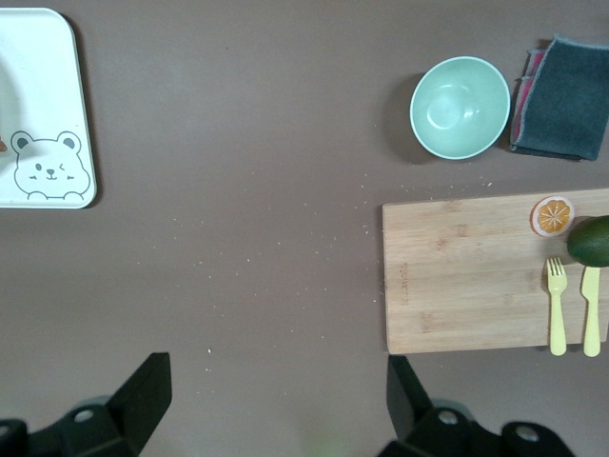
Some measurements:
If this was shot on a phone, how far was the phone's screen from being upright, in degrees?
Around 76 degrees.
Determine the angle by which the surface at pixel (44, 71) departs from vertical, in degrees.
Around 88 degrees.
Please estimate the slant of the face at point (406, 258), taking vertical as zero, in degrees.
Around 89 degrees.
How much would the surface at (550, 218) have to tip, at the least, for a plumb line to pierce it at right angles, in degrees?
Around 1 degree.
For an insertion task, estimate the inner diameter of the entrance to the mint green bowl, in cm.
Around 10.8 centimetres.
